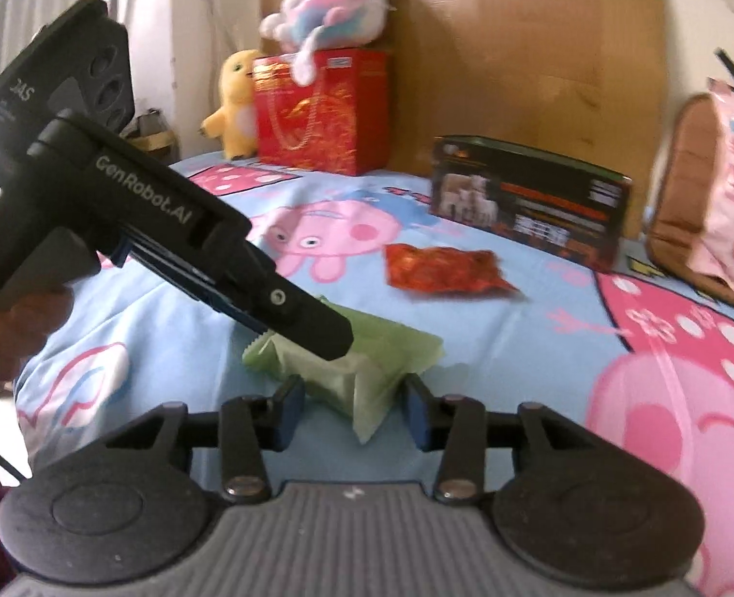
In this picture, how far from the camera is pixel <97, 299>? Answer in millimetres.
227 millimetres.
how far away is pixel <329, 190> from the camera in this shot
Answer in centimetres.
43.0 centimetres.
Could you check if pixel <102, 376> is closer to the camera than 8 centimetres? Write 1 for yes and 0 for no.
0
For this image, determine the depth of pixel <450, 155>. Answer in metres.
0.324 metres.
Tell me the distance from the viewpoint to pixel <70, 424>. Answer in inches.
5.1 inches.
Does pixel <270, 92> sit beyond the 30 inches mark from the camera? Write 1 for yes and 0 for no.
0
